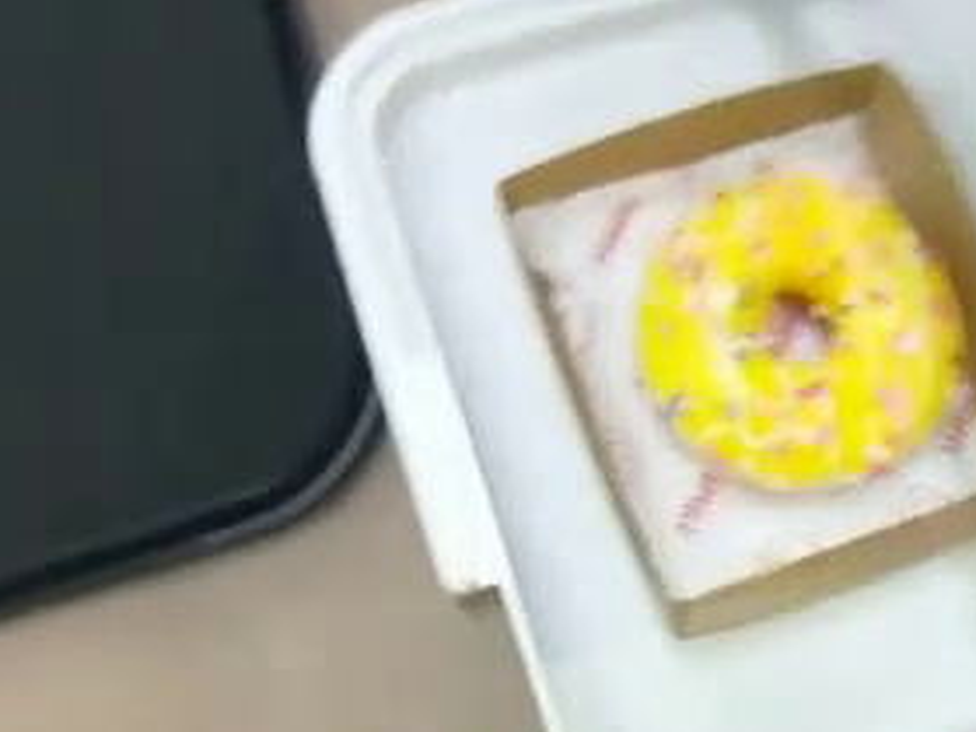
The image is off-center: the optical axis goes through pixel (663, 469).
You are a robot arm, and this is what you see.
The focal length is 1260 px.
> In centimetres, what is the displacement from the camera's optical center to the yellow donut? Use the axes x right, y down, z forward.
(4.3, -1.7, 34.6)
